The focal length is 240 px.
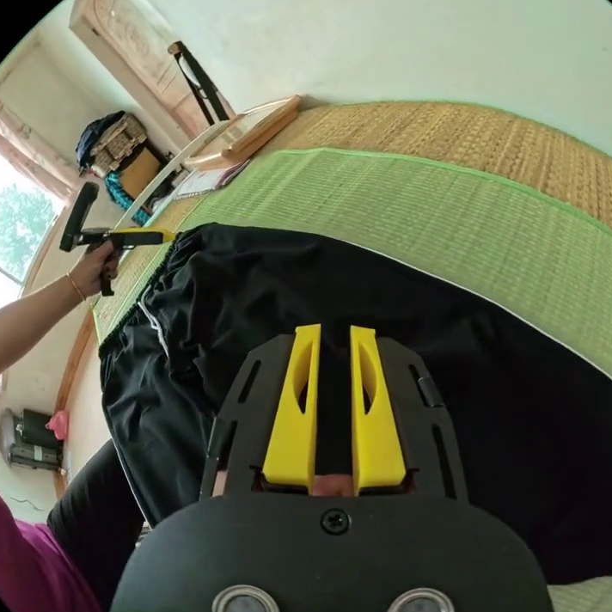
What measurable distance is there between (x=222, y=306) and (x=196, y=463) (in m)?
0.222

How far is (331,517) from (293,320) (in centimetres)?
24.2

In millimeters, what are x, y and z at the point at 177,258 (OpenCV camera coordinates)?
(-284, -109, 499)

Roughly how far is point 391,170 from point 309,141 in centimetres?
28.6

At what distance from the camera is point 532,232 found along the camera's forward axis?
20.3 centimetres

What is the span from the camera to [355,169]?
0.390 metres

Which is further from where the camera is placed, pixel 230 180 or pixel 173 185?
pixel 173 185

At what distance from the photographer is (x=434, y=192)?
293mm

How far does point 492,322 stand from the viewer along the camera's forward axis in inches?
7.28

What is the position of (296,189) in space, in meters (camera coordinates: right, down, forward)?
(-0.021, -0.218, 0.433)

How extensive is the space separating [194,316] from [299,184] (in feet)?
0.985

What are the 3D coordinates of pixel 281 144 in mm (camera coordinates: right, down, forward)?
(-76, -433, 583)

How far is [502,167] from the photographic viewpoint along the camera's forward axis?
260 millimetres

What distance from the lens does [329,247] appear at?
0.314 meters

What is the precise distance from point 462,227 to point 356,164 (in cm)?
23.6

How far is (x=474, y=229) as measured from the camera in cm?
24.2

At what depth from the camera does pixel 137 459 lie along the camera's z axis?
296 mm

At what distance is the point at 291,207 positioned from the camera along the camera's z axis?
1.355 ft

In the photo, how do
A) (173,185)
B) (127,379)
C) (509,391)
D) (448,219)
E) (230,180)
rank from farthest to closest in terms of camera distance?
(173,185) > (230,180) > (127,379) > (448,219) > (509,391)

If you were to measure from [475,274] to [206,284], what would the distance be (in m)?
0.389

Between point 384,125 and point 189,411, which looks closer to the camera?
point 189,411

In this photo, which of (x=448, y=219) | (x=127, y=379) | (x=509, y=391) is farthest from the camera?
(x=127, y=379)

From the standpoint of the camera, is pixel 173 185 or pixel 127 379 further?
pixel 173 185
